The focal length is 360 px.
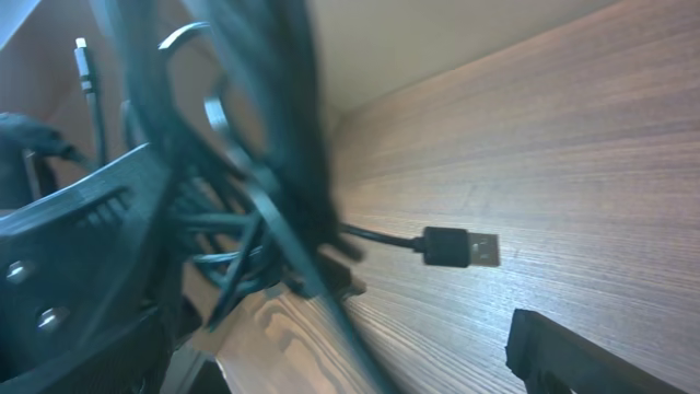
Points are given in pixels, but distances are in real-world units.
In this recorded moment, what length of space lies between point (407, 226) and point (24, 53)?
0.93 m

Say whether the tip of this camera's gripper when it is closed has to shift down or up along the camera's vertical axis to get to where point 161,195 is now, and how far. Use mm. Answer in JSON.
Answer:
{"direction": "up", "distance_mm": 35}

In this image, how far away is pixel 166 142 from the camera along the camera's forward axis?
11.4 cm

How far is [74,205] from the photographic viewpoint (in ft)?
0.38

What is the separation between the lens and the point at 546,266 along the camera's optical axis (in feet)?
1.22

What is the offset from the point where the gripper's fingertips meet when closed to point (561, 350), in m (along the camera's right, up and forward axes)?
(0.046, 0.002, -0.021)

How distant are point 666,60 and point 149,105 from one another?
0.51m

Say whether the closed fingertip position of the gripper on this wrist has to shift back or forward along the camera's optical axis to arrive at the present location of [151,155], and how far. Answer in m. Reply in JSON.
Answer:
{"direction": "forward", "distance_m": 0.020}

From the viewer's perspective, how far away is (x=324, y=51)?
34.81 inches

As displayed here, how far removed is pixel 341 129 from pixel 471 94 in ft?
1.63

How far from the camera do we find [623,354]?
0.28m

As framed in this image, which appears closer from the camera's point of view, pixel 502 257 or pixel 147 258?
pixel 147 258

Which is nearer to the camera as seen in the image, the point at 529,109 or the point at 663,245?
the point at 663,245

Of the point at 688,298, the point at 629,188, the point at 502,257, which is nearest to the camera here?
the point at 688,298

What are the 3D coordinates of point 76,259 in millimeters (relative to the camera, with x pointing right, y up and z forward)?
(-89, -21, 116)

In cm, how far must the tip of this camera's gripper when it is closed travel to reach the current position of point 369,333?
46.5

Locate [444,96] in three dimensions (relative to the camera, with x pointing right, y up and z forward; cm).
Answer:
(19.6, 19.8, 70.7)

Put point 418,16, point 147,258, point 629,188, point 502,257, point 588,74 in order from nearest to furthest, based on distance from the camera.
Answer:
1. point 147,258
2. point 629,188
3. point 502,257
4. point 588,74
5. point 418,16

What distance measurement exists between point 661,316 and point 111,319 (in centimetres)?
36.9

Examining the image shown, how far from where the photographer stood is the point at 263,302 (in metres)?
0.87

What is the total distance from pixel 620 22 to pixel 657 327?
39.3 centimetres

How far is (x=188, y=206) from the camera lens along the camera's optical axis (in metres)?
0.12

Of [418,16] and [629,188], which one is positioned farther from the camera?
[418,16]

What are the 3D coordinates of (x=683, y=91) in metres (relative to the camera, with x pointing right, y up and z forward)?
(0.339, 0.105, 0.354)

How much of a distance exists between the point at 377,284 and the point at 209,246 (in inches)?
18.93

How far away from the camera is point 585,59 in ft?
1.55

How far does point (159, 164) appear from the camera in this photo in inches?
4.53
